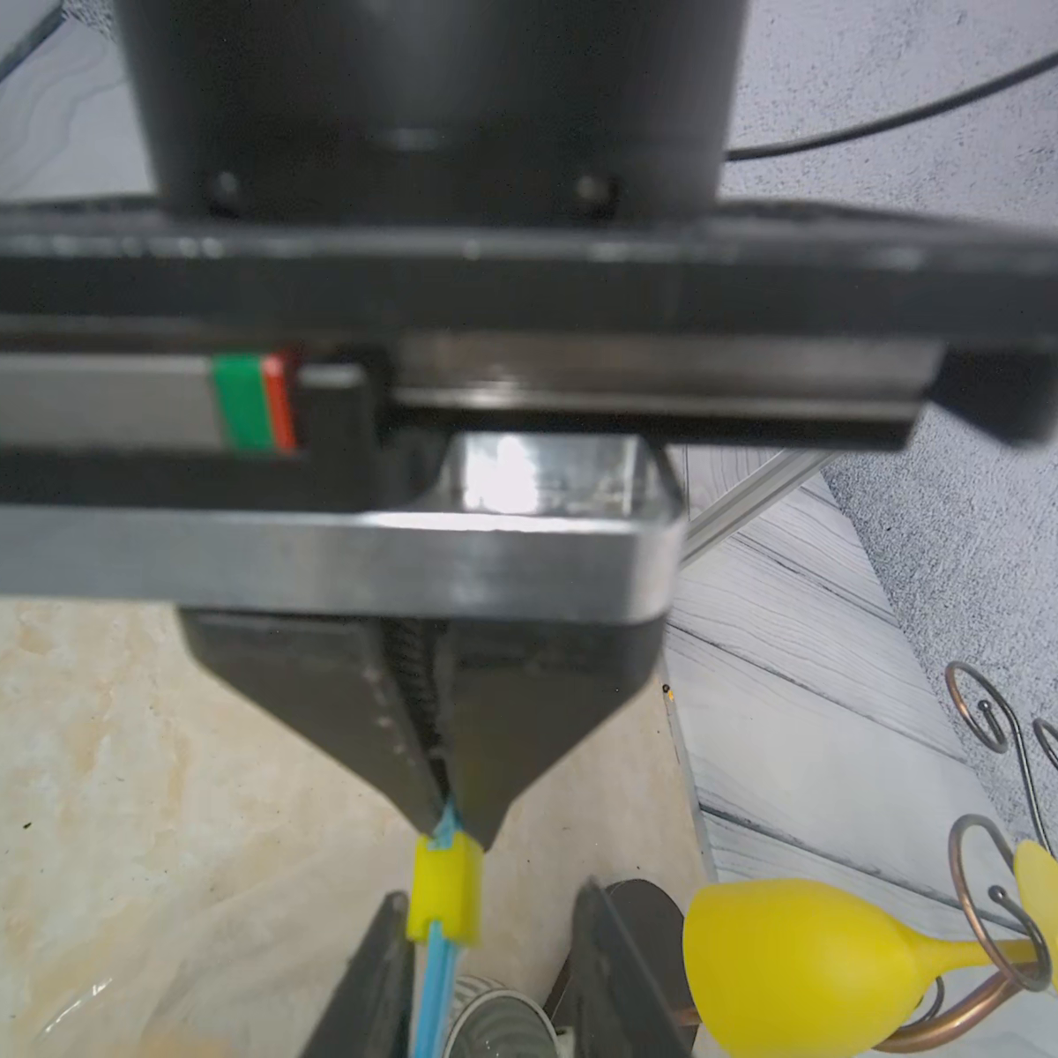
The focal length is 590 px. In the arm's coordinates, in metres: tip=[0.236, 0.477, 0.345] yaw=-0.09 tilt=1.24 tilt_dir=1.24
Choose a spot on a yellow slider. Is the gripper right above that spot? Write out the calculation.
Yellow slider: at (443, 888)
Spot straight below the gripper: (136, 1033)
Error right in the image ≈ -0.011 m, ignoring height (the point only appears right of the landing spot because of the viewpoint)
Error up in the image ≈ 0.001 m
Image right, in the arm's axes = (cos(yaw), sin(yaw)) = (cos(-0.09), sin(-0.09)) = (0.996, -0.090)
Image up, in the arm's axes = (-sin(yaw), cos(yaw)) = (0.090, 0.996)
Move = error right · image right + error up · image up = -0.011 · (0.996, -0.090) + 0.001 · (0.090, 0.996) = (-0.011, 0.002) m
Goal = tip + move = (0.236, 0.477) + (-0.011, 0.002) = (0.225, 0.479) m
Length of the move = √((-0.011)² + 0.002²) = 0.011 m
Lined up (within 0.02 m)? 0.011 < 0.02, so yes
